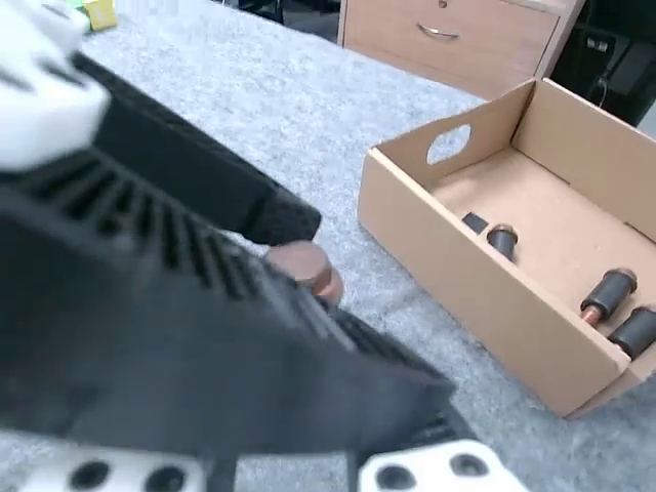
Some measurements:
Query: Could you estimate how much farther the point at (351, 94) is from the camera than the point at (387, 434) in cm? A rough figure will do. Spell it out.
Result: Thirty-seven centimetres
Query: Does the point at (396, 421) sit beyond the 3.8 centimetres mark from the camera?
Result: Yes
Query: Compute the depth of the point at (557, 387) in camera coordinates. (Unit: cm) A rough figure will do. Spell it out.
Result: Twenty-five centimetres
